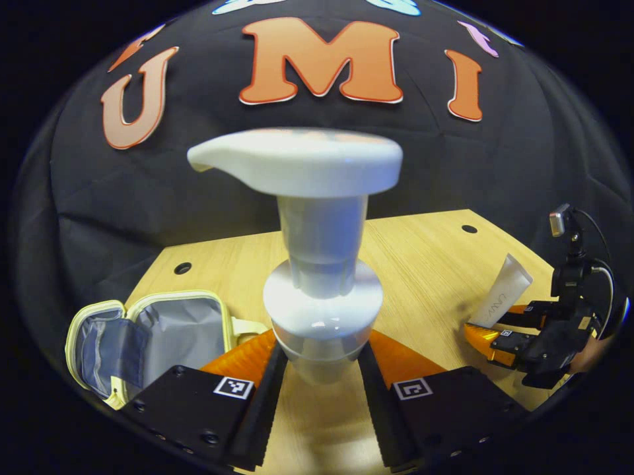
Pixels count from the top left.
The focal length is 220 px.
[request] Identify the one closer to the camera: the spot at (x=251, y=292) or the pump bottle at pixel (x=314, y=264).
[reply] pump bottle at pixel (x=314, y=264)
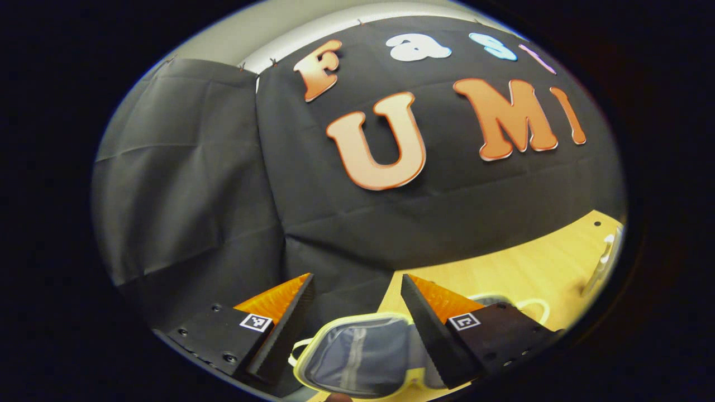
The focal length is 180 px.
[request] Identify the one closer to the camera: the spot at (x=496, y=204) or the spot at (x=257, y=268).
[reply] spot at (x=496, y=204)
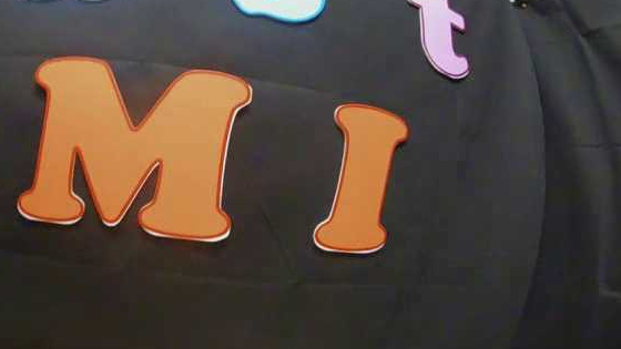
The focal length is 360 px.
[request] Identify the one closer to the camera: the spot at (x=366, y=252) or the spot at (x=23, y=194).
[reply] spot at (x=23, y=194)
